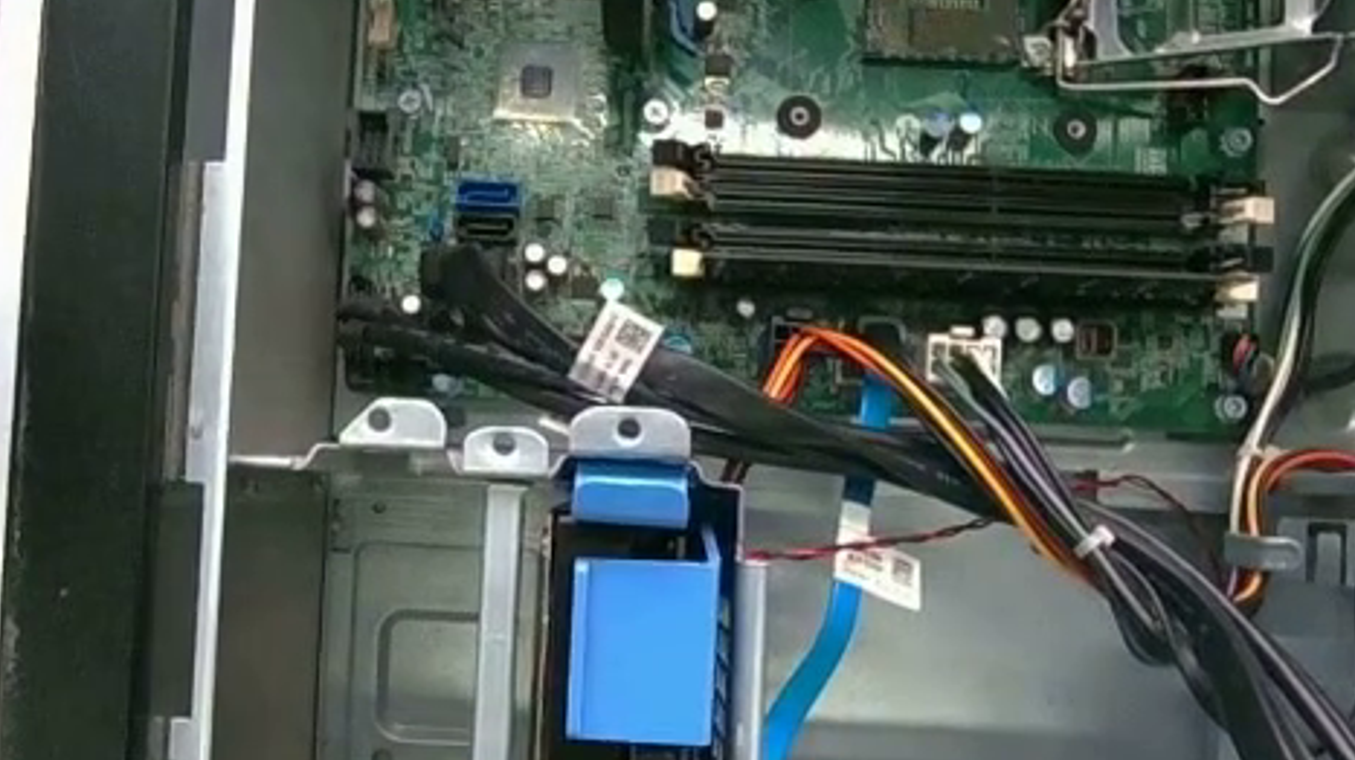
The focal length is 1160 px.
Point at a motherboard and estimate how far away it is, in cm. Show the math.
Pixel: (758, 15)
Opposite edges: (360, 47), (1253, 82)
Span in pixels = sqrt((1253 - 360)**2 + (82 - 47)**2) = 894 px
Real span ~ 23.2 cm
Depth = focal length * real span / span in pixels = 1160 * 23.2 / 894 = 30.1 cm
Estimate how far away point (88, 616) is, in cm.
15.0
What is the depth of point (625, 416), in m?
0.166
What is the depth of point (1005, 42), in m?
0.308
